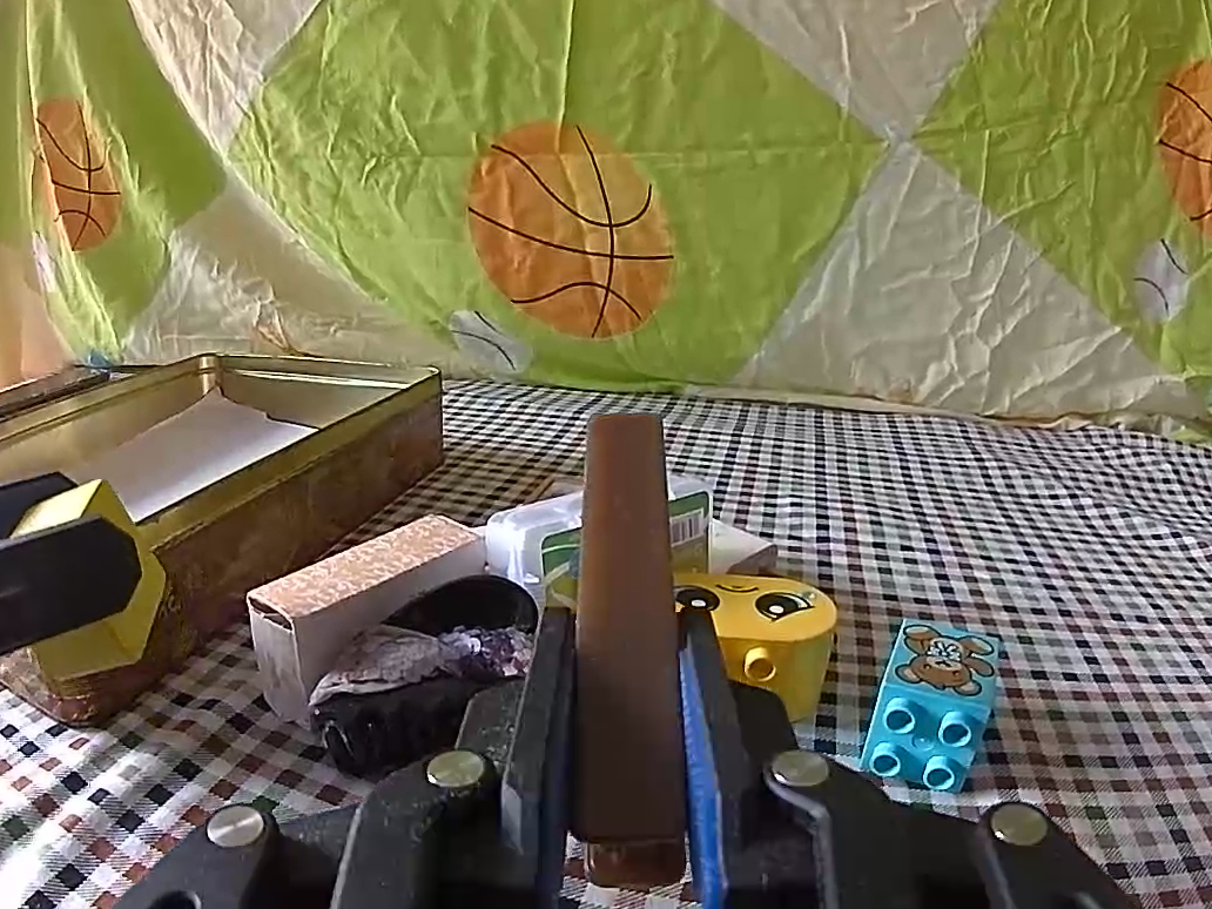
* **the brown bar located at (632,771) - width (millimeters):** 15
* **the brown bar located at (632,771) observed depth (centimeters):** 9
